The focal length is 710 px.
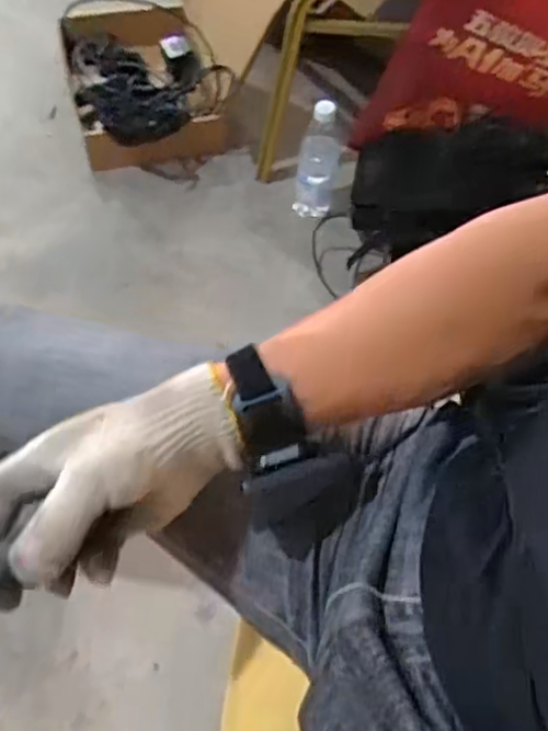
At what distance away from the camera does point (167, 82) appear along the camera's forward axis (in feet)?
4.529

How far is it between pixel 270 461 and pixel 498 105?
2.962 feet

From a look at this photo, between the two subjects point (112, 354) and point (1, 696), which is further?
point (1, 696)

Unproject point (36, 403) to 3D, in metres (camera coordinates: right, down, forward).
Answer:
(-0.165, 0.027, 0.494)

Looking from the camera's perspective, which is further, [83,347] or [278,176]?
[278,176]

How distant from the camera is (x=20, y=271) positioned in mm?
1111

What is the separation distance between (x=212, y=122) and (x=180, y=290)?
331 mm

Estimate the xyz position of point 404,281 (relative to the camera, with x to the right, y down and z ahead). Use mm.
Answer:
(75, -48, 407)

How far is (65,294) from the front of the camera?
113.3 centimetres

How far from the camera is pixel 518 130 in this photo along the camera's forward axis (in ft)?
3.535

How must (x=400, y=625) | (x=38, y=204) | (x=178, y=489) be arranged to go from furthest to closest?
(x=38, y=204)
(x=178, y=489)
(x=400, y=625)

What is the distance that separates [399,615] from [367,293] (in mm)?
178

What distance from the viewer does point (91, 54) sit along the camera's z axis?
1365 millimetres

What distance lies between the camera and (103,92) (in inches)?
53.90

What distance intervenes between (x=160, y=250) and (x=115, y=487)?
87.4 cm

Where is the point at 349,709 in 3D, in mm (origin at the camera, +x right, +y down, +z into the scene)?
(41, 186, 385)

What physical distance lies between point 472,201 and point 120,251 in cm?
59.0

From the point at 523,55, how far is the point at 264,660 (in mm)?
908

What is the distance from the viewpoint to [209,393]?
16.13 inches

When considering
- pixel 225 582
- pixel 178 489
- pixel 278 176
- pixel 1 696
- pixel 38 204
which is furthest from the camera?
pixel 278 176

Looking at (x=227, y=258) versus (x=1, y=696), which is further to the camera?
(x=227, y=258)

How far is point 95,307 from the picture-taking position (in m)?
1.131

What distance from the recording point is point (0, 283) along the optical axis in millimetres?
1088
